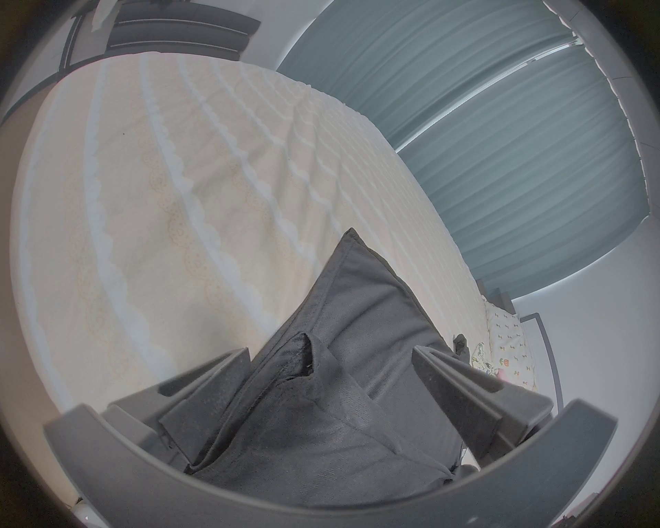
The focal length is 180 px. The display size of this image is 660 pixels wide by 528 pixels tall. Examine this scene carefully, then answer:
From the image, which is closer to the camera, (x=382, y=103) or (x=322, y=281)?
(x=322, y=281)

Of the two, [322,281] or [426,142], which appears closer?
[322,281]

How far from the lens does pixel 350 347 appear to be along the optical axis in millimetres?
162

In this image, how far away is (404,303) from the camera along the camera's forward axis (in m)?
0.258

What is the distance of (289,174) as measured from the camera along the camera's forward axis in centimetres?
21.7

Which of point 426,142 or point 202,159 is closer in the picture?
point 202,159

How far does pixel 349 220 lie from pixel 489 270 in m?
1.825

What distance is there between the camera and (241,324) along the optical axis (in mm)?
118

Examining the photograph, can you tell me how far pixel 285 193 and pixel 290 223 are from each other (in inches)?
1.66

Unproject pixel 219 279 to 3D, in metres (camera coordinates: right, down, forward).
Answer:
(-0.082, 0.012, 0.120)

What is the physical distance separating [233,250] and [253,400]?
11.0 centimetres

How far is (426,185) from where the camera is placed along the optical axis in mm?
1278

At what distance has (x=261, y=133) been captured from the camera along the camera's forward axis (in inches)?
8.51

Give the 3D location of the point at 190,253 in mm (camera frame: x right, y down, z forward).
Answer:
(-103, -8, 111)

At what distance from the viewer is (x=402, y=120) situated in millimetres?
1105

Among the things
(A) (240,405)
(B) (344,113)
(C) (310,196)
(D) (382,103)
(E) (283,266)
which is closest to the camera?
(A) (240,405)

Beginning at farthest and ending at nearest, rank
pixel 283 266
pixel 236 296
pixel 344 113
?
pixel 344 113 > pixel 283 266 > pixel 236 296

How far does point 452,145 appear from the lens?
1.025 m

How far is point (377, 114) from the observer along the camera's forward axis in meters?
1.159

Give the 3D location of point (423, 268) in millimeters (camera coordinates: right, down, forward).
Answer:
(228, 10, 406)

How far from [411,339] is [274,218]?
9.63 inches

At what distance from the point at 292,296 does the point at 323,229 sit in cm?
9.6

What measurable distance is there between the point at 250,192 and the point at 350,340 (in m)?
0.179
